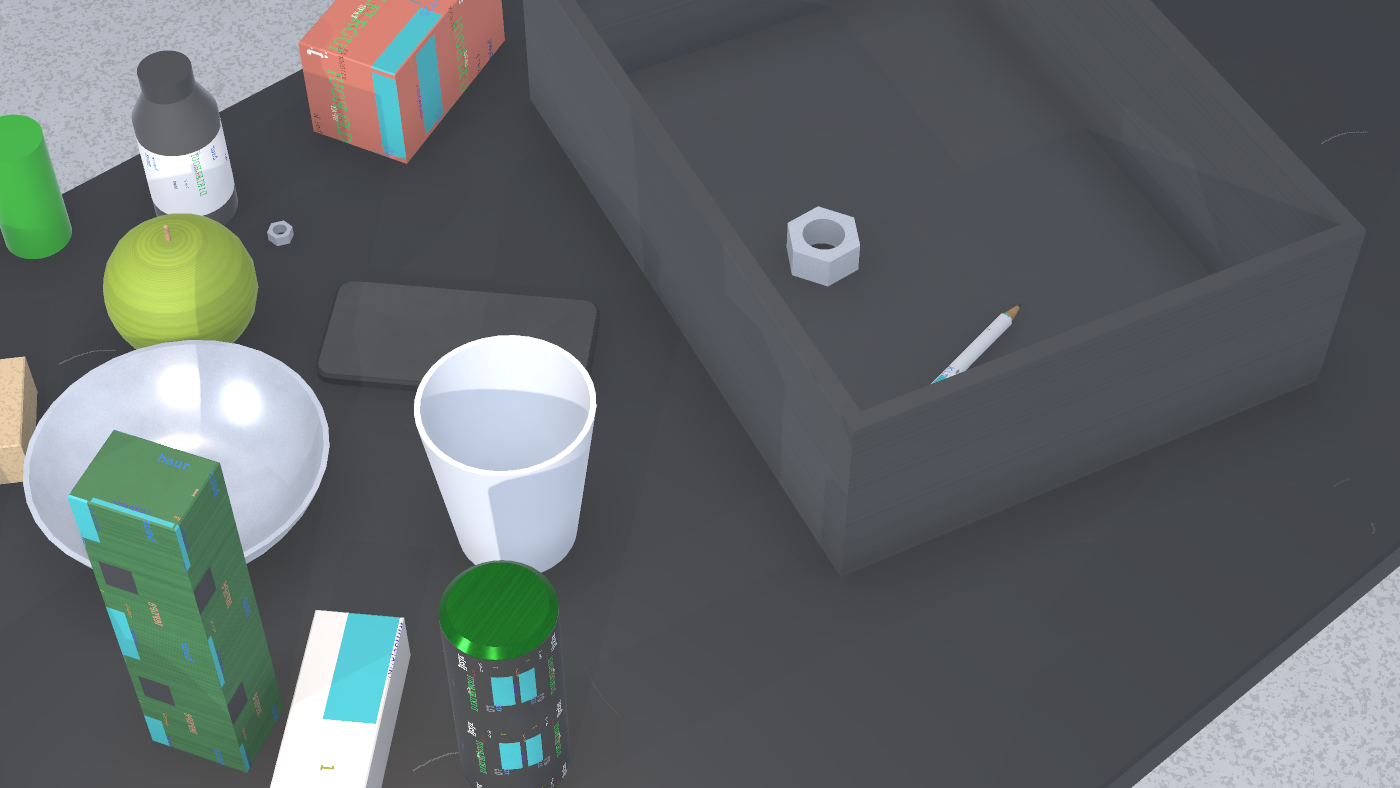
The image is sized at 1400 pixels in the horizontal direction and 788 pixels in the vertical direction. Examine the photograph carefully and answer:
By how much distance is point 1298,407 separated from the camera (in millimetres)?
1245

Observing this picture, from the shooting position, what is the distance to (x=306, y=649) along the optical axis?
1102 millimetres

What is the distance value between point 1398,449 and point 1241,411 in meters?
0.09

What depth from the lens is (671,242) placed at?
1.24 m

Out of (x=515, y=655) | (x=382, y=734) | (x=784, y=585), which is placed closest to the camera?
(x=515, y=655)

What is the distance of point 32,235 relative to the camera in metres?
1.30

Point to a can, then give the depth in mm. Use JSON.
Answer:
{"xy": [506, 676], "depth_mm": 996}

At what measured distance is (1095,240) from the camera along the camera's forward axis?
1321 millimetres

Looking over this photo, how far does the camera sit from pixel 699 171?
1.36 metres

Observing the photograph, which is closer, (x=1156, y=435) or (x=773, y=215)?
(x=1156, y=435)

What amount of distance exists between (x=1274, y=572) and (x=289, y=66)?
1.78m

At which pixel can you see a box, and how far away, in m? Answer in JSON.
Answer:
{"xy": [394, 67], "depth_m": 1.312}

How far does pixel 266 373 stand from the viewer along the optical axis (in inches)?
47.61

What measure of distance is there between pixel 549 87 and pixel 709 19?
0.399 feet

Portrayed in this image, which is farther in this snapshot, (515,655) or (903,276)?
(903,276)

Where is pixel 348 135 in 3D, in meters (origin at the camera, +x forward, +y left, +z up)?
(1.368, 0.212, 0.156)

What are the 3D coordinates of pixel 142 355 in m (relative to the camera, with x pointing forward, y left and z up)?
(1.209, 0.297, 0.020)

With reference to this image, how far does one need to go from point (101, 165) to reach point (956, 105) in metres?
1.47

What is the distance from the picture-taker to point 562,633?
45.26 inches
